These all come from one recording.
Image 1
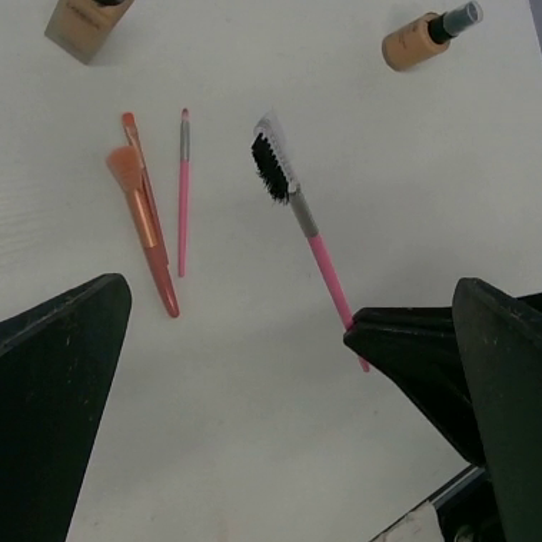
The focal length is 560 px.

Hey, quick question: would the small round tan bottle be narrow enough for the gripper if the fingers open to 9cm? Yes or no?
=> yes
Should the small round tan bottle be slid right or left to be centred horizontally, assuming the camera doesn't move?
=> left
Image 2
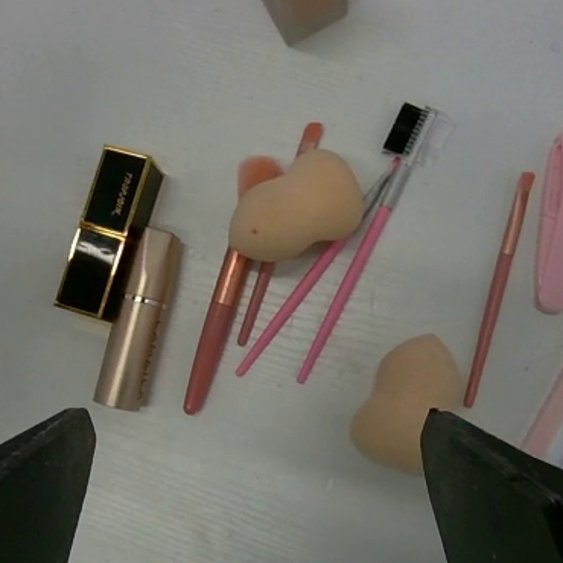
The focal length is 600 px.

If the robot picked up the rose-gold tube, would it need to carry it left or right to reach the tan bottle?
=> right
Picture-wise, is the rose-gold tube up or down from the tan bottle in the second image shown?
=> down
